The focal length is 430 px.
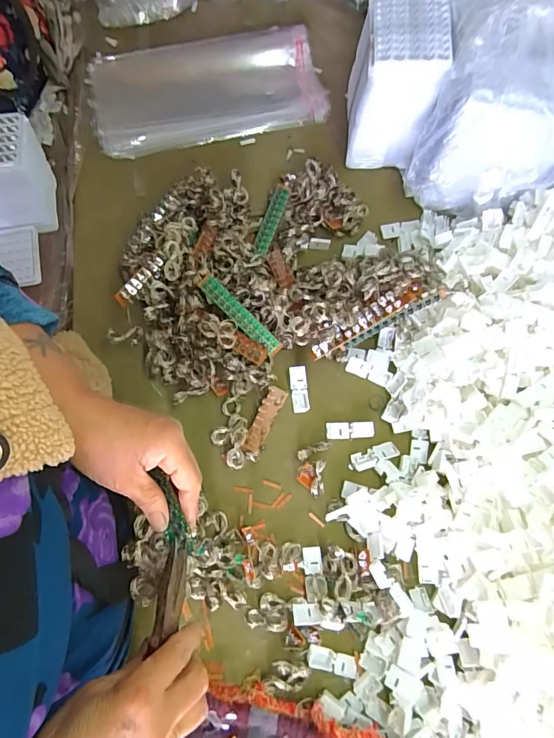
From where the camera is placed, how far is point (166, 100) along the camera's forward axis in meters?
0.651

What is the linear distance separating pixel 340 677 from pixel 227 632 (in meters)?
0.123

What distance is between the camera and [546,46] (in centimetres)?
48.8

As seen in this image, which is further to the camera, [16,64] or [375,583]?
[16,64]

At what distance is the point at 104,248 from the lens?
58.5cm

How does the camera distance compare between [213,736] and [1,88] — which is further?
[1,88]

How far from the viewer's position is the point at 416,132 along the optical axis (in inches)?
22.43

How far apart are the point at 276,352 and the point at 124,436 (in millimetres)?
266

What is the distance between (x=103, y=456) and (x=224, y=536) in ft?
0.719

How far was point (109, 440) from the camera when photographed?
0.293m

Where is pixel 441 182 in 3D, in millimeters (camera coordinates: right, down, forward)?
(198, -228, 558)

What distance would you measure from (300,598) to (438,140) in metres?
0.534

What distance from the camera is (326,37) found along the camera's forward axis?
29.57 inches

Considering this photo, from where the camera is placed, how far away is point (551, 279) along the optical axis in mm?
513

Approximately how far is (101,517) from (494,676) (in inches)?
15.50

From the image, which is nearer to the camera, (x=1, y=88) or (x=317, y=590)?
(x=317, y=590)

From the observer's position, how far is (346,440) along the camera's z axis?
521 millimetres

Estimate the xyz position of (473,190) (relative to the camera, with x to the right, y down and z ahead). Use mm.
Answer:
(240, -221, 567)

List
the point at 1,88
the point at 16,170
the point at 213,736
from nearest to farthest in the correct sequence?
the point at 213,736
the point at 16,170
the point at 1,88

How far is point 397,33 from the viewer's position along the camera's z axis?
516mm

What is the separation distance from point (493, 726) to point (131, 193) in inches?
29.36

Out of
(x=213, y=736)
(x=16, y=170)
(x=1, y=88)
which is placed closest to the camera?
(x=213, y=736)

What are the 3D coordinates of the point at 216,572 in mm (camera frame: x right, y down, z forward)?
(-66, 217, 449)
